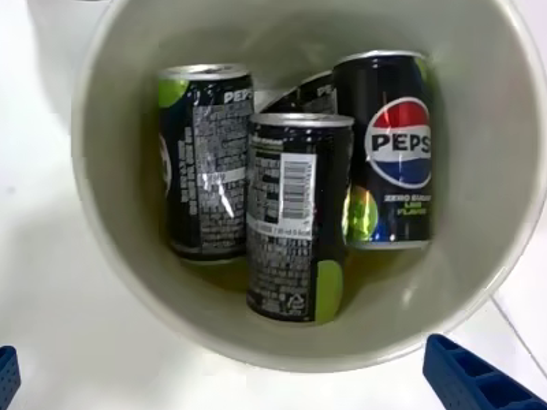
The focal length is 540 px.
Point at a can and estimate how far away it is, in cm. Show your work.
Position in the image: (298, 178)
Opposite edges: (290, 320), (302, 114)
Size in pixels = sqrt((302 - 290)**2 + (320 - 114)**2) = 206 px
Actual size ~ 10.1 cm
Depth = focal length * actual size / size in pixels = 540 * 10.1 / 206 = 26.5 cm
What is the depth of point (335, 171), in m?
0.26
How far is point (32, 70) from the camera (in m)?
0.47
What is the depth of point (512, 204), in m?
0.23
